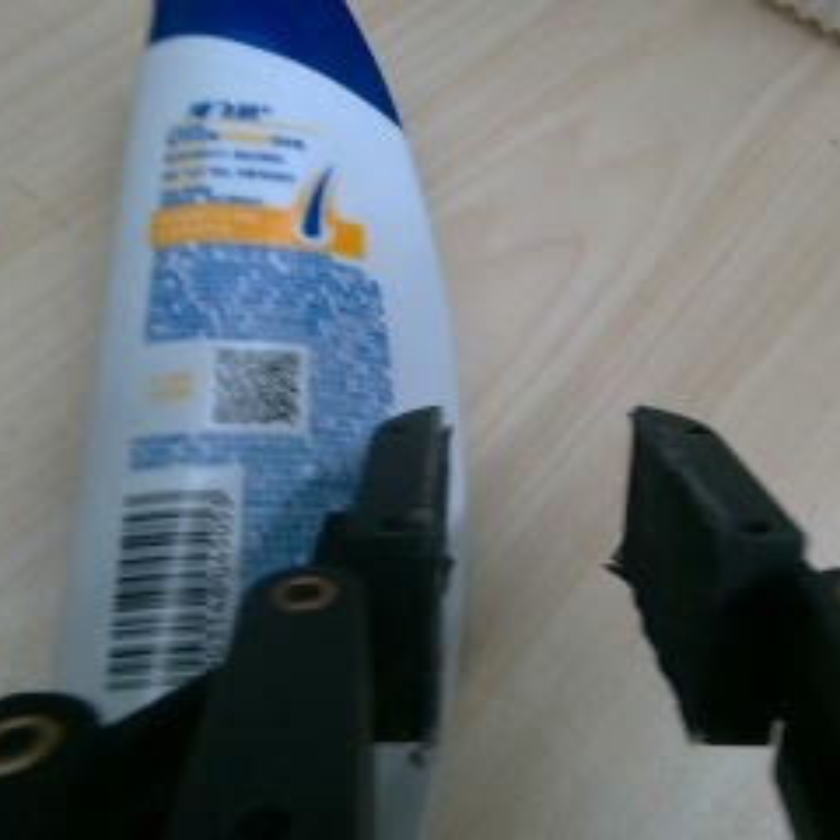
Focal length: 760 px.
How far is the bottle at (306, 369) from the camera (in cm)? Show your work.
True span ≈ 5.8 cm
Edge pixels: (99, 342), (452, 389)
Span in pixels = √((452 − 99)² + (389 − 342)²) = 356 px
Distance = focal length × true span ÷ span in pixels = 760 × 5.8 ÷ 356 = 12.4 cm
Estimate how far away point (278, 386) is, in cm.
11.7
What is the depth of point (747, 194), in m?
0.189
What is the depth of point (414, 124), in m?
0.186
